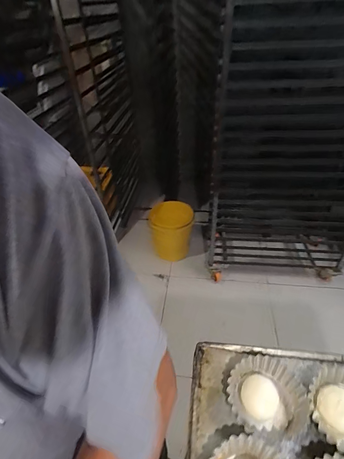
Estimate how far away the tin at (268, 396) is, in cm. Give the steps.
Edges: (227, 398), (308, 398)
Physical size ≈ 11.1 cm
Size in pixels = 308 - 227 = 81 px
Focal length ≈ 280 px
Distance from the camera = focal length × physical size / size in pixels = 280 × 11.1 / 81 = 38.4 cm
